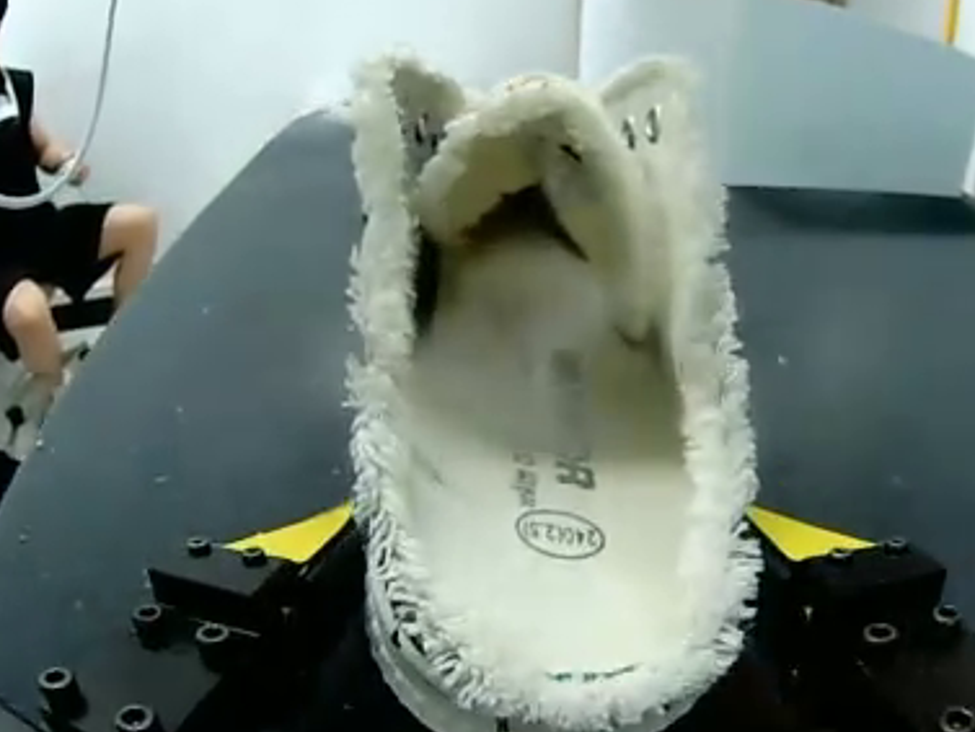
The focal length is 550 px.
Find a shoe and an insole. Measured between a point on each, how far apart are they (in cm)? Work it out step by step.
Shoe: pixel (546, 376), depth ~ 13.2 cm
Insole: pixel (546, 492), depth ~ 10.8 cm
Difference in the image plane ~ 2.2 cm
Depth difference = 13.2 - 10.8 = 2.4 cm
Distance = sqrt(difference in the image plane**2 + depth difference**2) = sqrt(2.2**2 + 2.4**2) = 3.3 cm
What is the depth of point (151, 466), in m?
0.135
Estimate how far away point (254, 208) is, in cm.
31.8
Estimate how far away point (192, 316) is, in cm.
20.7
